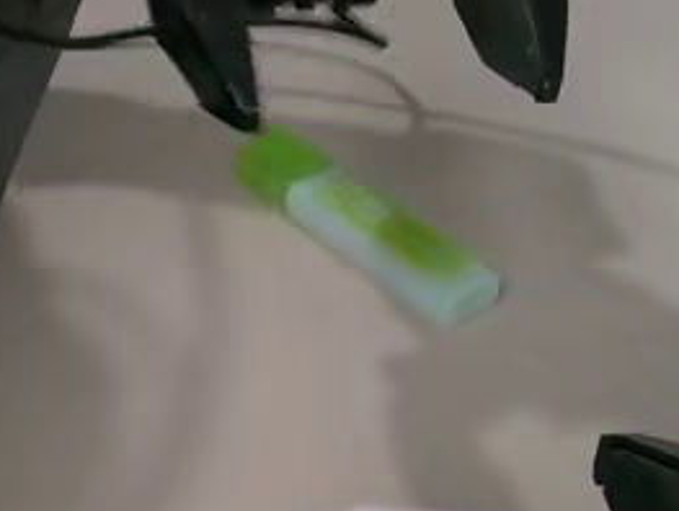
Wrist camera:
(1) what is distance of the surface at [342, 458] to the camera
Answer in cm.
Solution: about 28.5 cm
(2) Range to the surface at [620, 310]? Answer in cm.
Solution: about 33.7 cm
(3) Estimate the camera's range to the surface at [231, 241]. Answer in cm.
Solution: about 36.1 cm
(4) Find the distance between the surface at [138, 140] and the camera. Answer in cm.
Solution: about 40.9 cm
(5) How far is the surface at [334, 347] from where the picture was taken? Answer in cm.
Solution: about 32.1 cm
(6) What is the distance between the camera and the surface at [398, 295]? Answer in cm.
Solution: about 33.7 cm
